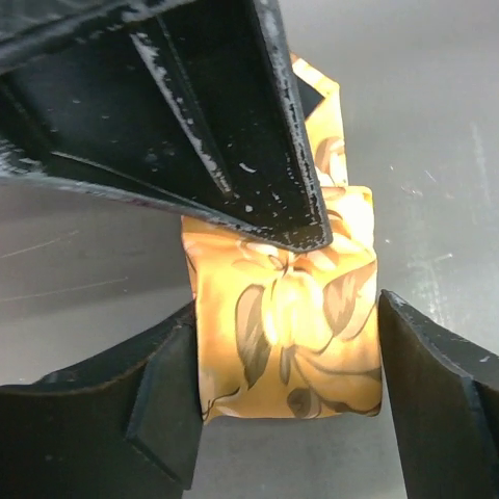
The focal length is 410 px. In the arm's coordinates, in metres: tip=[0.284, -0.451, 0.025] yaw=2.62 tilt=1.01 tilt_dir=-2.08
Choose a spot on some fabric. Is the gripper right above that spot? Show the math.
Fabric: pixel (287, 319)
Going straight down, the gripper lands at: (296, 302)
Error right in the picture ≈ -0.001 m
Error up in the picture ≈ -0.005 m
Picture right, in the arm's axes = (cos(yaw), sin(yaw)) = (cos(2.62), sin(2.62)) = (-0.867, 0.498)
Picture up, in the arm's axes = (-sin(yaw), cos(yaw)) = (-0.498, -0.867)
Move = error right · picture right + error up · picture up = -0.001 · (-0.867, 0.498) + (-0.005) · (-0.498, -0.867) = (0.003, 0.004) m
New position = tip + move = (0.284, -0.451) + (0.003, 0.004) = (0.287, -0.447) m
Length of the move = √(0.003² + 0.004²) = 0.005 m
Lined up (within 0.02 m)? 0.005 < 0.02, so yes
